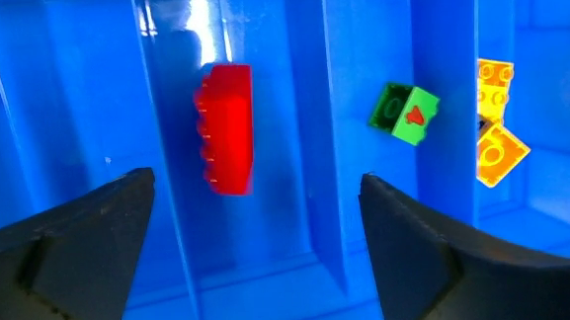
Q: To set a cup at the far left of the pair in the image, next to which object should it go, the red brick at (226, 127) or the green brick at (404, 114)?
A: the red brick
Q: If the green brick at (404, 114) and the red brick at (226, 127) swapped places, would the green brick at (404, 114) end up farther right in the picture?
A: no
